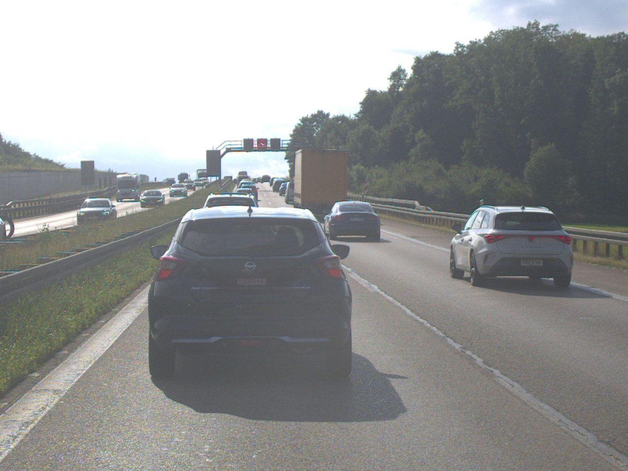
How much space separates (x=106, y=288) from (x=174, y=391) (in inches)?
350

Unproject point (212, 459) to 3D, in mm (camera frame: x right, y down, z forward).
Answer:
(-612, 1336, 9072)

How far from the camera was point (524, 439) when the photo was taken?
9863 millimetres

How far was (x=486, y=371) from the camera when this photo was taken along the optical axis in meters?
13.7

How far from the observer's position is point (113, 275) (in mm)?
23604

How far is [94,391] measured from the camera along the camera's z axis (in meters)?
12.1

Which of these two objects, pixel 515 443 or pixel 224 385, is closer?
pixel 515 443

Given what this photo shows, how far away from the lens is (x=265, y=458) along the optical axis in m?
9.00

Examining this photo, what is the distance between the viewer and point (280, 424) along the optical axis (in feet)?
34.5

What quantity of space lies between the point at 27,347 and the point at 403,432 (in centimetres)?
471

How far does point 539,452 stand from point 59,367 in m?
5.71

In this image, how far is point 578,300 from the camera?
23.8 m

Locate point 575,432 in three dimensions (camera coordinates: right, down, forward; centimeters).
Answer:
(176, 131, 1022)

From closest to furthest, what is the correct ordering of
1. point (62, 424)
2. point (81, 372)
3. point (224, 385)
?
point (62, 424) → point (224, 385) → point (81, 372)

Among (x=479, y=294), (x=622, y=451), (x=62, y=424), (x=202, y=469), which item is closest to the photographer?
(x=202, y=469)

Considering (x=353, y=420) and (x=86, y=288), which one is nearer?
(x=353, y=420)

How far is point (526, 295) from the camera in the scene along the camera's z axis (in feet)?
81.2

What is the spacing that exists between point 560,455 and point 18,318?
7.42 m

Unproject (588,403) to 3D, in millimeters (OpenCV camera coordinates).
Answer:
(2102, 1278, 11623)

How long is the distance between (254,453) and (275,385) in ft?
10.8

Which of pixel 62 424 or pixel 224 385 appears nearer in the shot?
pixel 62 424

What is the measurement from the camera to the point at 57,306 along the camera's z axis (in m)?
15.7

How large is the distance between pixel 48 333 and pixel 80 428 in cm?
525
